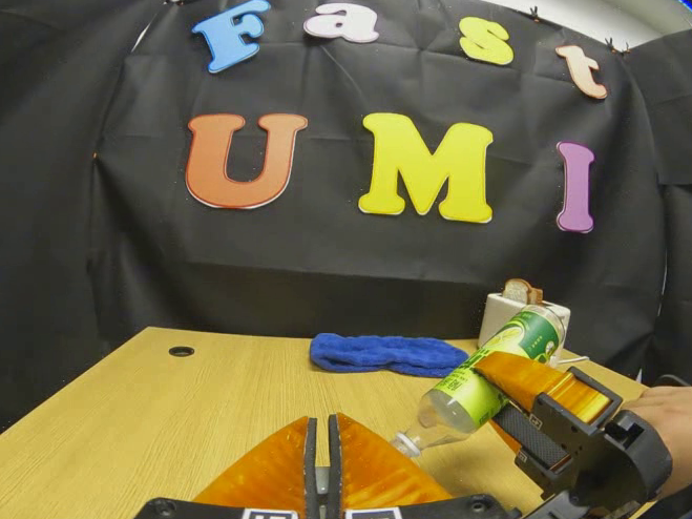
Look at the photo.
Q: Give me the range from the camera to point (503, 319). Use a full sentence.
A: Point (503, 319) is at a depth of 0.667 m.
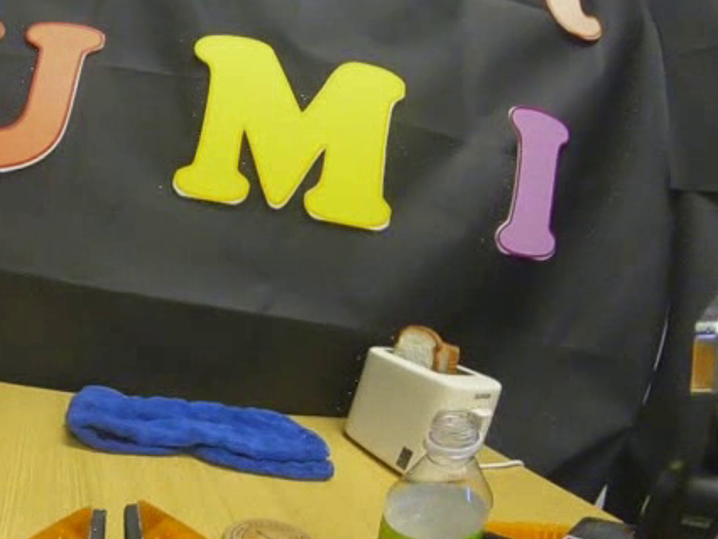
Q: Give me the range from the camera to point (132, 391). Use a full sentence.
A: Point (132, 391) is at a depth of 0.686 m.
